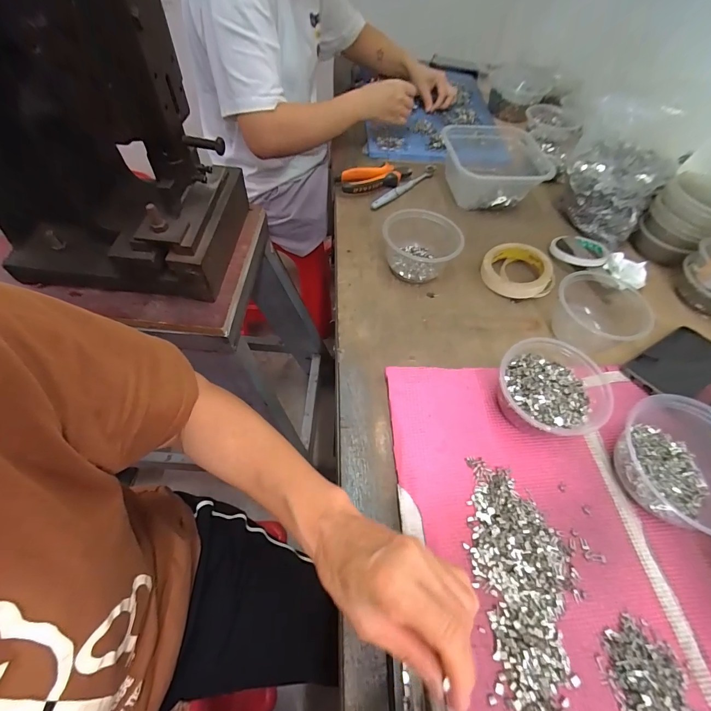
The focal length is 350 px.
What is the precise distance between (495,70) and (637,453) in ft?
3.28

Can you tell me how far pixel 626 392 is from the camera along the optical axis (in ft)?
1.43

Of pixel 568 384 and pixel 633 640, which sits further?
pixel 568 384

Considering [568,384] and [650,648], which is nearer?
[650,648]

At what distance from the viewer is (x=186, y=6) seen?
618 mm

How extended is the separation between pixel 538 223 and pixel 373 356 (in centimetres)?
44.4

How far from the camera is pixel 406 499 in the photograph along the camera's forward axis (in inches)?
13.85

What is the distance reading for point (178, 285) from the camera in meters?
0.51

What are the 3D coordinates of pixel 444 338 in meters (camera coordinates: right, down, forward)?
(0.122, -0.024, 0.481)

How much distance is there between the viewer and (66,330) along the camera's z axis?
235mm

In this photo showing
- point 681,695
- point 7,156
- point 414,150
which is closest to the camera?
point 681,695

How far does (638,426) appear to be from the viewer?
0.39 meters

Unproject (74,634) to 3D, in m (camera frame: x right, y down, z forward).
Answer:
(-0.175, 0.174, 0.219)

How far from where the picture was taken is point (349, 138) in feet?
2.26

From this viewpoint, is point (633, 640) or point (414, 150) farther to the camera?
point (414, 150)

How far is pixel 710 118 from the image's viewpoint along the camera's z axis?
0.52 m

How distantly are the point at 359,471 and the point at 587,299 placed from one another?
1.417 ft

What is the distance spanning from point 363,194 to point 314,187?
294 mm

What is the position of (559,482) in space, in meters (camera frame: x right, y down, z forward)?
(0.215, 0.134, 0.369)

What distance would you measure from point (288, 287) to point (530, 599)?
0.72 m

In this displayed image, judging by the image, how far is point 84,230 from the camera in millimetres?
491

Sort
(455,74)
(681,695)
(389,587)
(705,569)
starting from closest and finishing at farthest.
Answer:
1. (389,587)
2. (681,695)
3. (705,569)
4. (455,74)

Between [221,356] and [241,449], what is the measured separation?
30.7 cm
